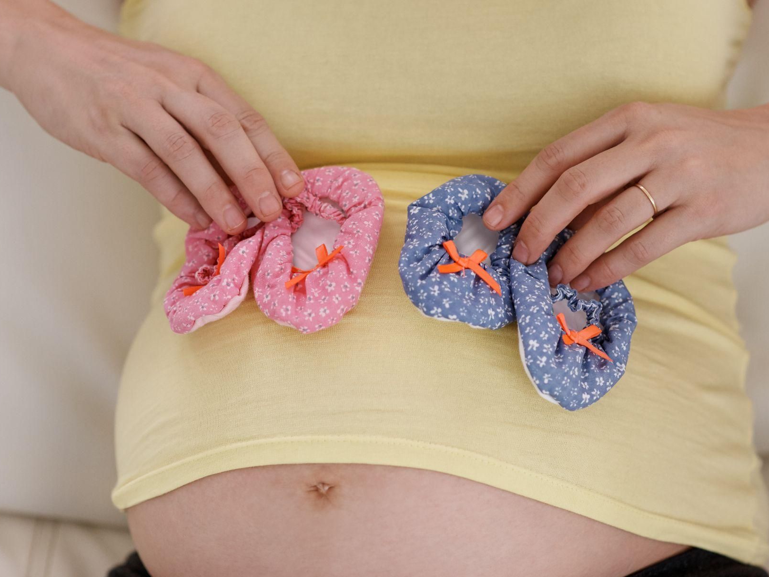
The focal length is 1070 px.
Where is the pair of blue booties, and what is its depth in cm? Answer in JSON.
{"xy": [516, 293], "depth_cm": 53.4}
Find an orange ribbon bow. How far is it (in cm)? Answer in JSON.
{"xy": [321, 263], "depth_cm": 55.1}
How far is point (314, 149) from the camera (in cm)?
62.4
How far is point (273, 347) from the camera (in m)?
0.56
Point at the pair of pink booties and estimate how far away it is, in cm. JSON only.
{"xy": [274, 258], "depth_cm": 56.1}
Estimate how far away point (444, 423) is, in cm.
53.3
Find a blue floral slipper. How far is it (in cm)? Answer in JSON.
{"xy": [571, 333], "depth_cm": 53.7}
